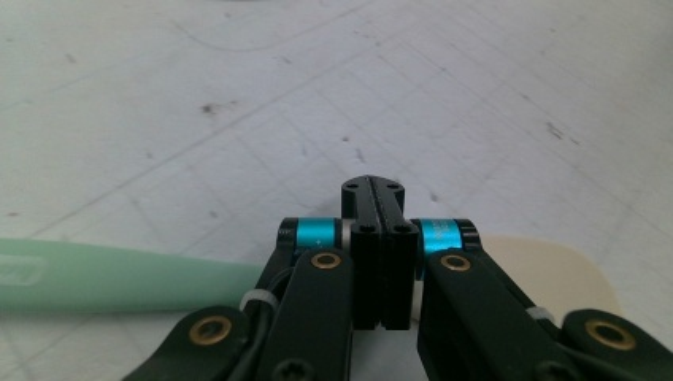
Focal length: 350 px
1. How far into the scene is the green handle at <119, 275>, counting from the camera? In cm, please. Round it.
9
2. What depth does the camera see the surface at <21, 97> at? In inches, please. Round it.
5
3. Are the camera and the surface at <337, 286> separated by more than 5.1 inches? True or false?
false
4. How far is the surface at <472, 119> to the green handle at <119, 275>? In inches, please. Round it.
6
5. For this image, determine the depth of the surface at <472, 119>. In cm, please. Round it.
15
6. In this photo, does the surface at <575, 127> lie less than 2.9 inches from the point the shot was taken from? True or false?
false
